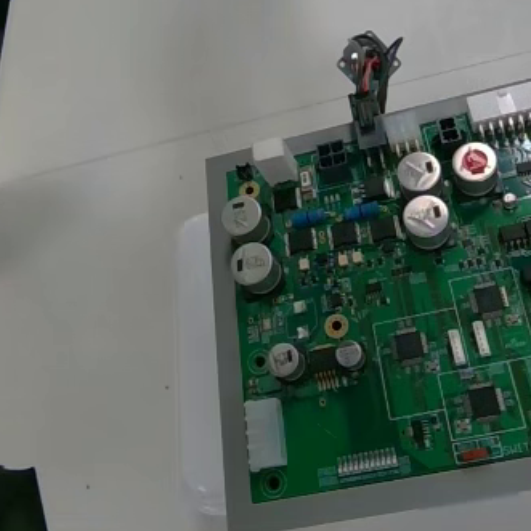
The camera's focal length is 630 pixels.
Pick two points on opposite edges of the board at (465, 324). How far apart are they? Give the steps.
Physical size ≈ 13.8 cm
Edges: (428, 123), (491, 461)
Size in pixels = sqrt((491 - 428)^2 + (461 - 123)^2) = 344 px
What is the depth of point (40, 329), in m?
0.442
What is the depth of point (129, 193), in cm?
48.1
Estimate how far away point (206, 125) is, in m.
0.495
